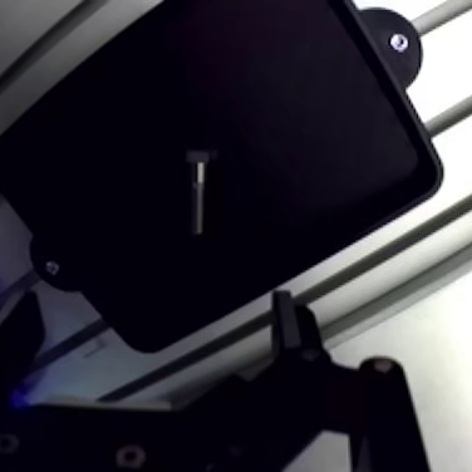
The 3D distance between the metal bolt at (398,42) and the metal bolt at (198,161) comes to 11 centimetres.
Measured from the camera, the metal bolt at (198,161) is 22 centimetres away.
